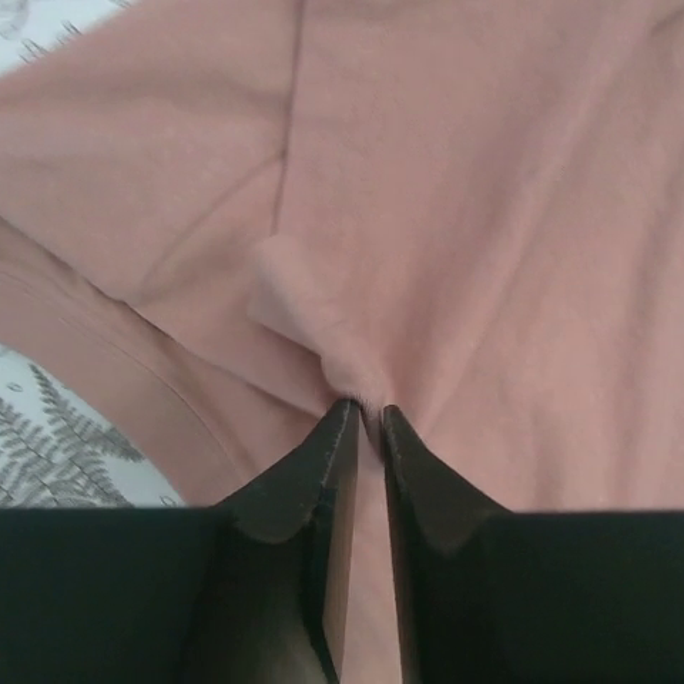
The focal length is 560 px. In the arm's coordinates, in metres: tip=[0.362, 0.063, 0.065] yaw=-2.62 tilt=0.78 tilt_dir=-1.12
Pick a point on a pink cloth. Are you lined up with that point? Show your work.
Pink cloth: pixel (540, 224)
Where the gripper would land if lowered vertically: (362, 398)
Gap right in the image ≈ 0.062 m
Gap up in the image ≈ 0.056 m
Image right, in the arm's axes = (cos(yaw), sin(yaw)) = (cos(-2.62), sin(-2.62)) = (-0.867, -0.498)
Image up, in the arm's axes = (-sin(yaw), cos(yaw)) = (0.498, -0.867)
Move = gap right · image right + gap up · image up = 0.062 · (-0.867, -0.498) + 0.056 · (0.498, -0.867) = (-0.026, -0.079) m
New position = tip + move = (0.362, 0.063) + (-0.026, -0.079) = (0.336, -0.016) m
Length of the move = √((-0.026)² + (-0.079)²) = 0.083 m
Lined up (within 0.02 m)? 0.083 ≥ 0.02, so no
